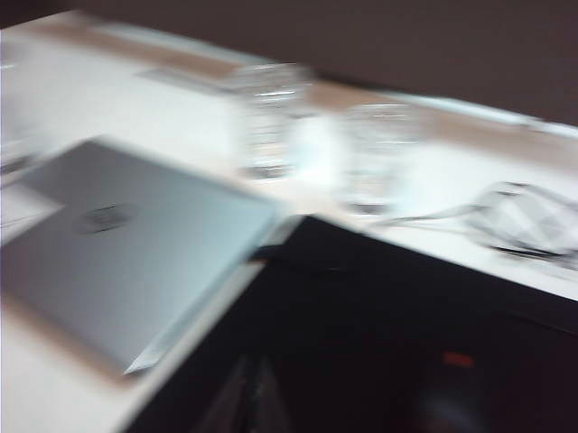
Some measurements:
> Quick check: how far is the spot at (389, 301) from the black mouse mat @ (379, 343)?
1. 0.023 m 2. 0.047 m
2. 0.047 m
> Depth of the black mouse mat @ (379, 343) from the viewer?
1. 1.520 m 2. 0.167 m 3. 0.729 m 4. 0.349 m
4. 0.349 m
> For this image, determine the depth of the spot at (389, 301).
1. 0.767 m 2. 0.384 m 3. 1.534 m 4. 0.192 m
2. 0.384 m
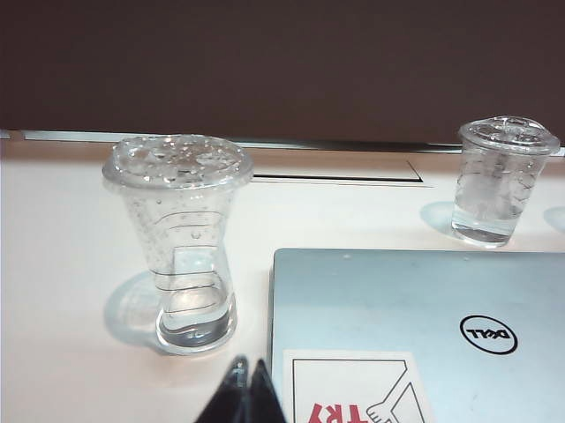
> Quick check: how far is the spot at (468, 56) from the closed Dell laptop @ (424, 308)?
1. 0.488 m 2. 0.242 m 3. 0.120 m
1. 0.488 m
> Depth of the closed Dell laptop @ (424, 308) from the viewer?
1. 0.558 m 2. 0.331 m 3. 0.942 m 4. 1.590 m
2. 0.331 m
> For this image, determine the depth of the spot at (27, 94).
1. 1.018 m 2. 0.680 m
2. 0.680 m
